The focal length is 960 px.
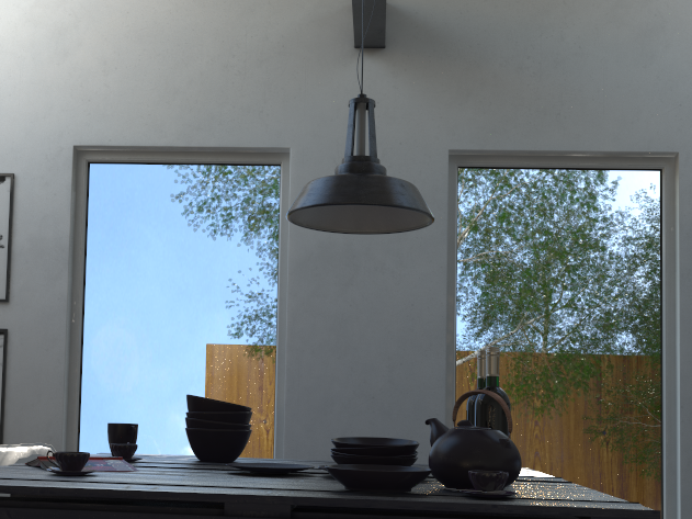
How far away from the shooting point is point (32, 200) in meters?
4.30

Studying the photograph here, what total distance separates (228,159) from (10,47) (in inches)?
44.2

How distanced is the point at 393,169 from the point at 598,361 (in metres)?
1.21

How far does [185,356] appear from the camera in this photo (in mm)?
4257

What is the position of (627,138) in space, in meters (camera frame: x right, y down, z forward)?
(1.22, -0.51, 4.26)

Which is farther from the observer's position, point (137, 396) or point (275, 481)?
point (137, 396)

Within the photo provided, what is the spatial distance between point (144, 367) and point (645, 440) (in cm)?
221

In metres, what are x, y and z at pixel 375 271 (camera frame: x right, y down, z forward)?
(0.13, 0.06, 4.20)

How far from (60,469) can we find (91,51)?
2.70 meters

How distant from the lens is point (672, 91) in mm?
4291

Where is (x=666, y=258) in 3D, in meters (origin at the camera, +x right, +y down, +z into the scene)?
(1.38, 0.00, 4.23)

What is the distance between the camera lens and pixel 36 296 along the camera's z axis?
423 centimetres

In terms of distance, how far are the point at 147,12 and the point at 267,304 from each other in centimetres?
142

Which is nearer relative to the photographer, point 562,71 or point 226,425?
point 226,425

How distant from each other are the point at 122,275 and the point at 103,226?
244 millimetres

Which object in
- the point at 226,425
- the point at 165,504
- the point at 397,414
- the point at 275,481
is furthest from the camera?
the point at 397,414

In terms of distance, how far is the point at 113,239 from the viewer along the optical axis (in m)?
4.36

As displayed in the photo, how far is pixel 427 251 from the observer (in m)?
4.21

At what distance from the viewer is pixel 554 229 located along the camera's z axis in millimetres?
4285

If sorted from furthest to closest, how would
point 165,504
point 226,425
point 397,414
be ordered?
point 397,414
point 226,425
point 165,504

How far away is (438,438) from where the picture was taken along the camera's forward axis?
2173mm

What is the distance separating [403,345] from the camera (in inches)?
163

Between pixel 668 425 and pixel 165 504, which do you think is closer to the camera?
pixel 165 504
